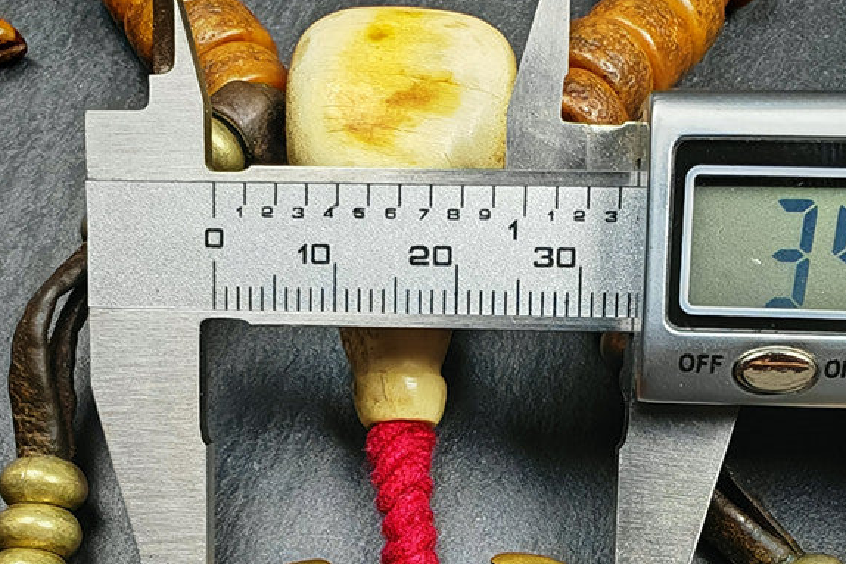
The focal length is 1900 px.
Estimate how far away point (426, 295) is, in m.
0.159
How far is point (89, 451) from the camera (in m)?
0.178
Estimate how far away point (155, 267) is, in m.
0.160
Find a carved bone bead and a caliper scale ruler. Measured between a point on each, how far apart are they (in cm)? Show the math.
Carved bone bead: at (404, 127), depth ≈ 16.6 cm
Caliper scale ruler: at (378, 249), depth ≈ 15.9 cm
Offset in the image plane ≈ 1.2 cm
Depth offset = 16.6 - 15.9 = 0.7 cm
Distance = √(offset in the image plane² + depth offset²) = √(1.2² + 0.7²) = 1.4 cm
